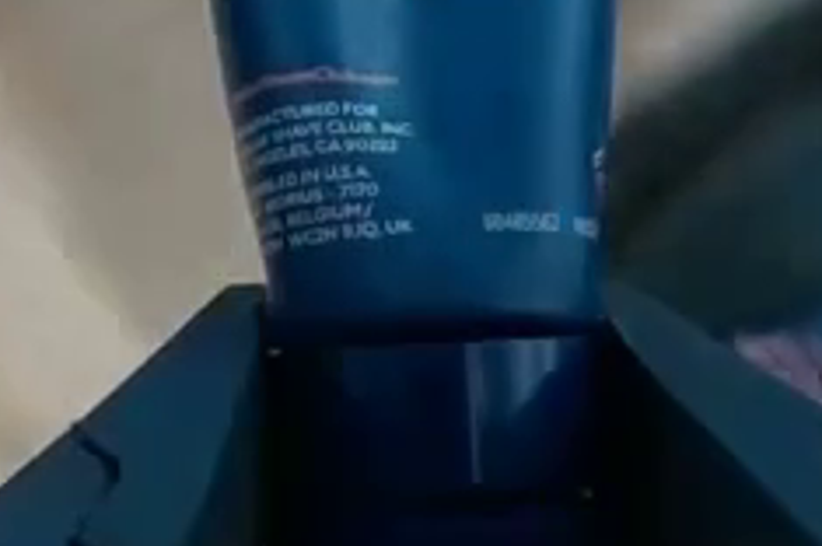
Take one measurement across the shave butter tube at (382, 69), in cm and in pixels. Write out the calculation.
Physical span ≈ 3.1 cm
Endpoints: (230, 77), (611, 59)
Apparent span = √((611 − 230)² + (77 − 59)²) = 381 px
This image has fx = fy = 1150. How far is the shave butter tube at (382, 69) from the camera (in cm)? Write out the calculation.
Distance from the camera = focal length × physical span / apparent span = 1150 × 3.1 / 381 = 9.4 cm
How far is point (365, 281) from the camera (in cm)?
8.8
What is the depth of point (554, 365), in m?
0.088
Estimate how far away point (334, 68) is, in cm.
8.9
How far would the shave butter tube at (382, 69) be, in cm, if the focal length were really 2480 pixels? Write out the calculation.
Distance from the camera = focal length × physical span / apparent span = 2480 × 3.1 / 381 = 20.2 cm
